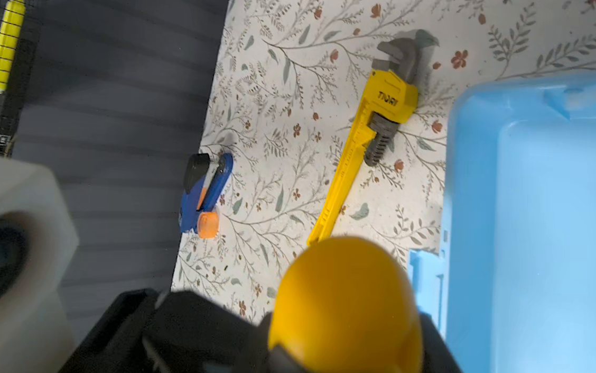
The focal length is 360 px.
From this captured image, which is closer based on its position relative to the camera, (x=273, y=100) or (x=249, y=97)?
(x=273, y=100)

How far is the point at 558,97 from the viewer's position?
0.188 metres

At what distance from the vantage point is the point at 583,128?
21.9 centimetres

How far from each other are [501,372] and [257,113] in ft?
1.415

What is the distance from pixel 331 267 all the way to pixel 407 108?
0.912 feet

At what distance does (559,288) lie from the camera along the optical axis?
9.13 inches

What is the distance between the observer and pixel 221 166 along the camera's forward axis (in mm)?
613

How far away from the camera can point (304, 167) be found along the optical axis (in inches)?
18.06

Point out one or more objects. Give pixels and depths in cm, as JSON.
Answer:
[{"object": "yellow pipe wrench", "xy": [387, 103], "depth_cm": 33.1}, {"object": "yellow-and-black screwdriver handle", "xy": [342, 294], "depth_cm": 6.8}]

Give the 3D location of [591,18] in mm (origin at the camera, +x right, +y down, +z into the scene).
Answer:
(209, -111, 213)

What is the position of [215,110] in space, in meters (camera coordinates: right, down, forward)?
(-0.149, -0.134, 0.673)

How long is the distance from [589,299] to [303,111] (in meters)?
0.349

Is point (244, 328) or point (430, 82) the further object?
point (430, 82)

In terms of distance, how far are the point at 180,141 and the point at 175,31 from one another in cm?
19.7

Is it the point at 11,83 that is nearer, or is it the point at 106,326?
the point at 106,326

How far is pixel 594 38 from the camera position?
0.697 feet

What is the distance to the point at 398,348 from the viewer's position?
0.222ft

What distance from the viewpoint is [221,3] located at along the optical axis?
713 mm
